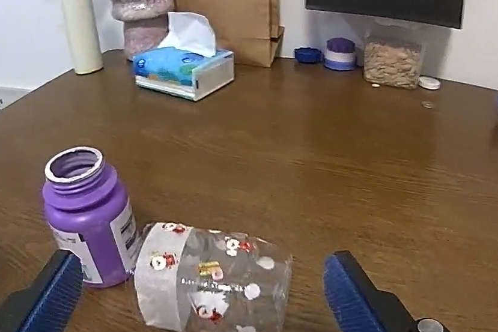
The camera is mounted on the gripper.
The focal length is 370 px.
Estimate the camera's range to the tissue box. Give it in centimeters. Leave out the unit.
53.5
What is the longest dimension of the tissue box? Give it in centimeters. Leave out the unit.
16.6
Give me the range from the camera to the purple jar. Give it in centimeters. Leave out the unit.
23.6
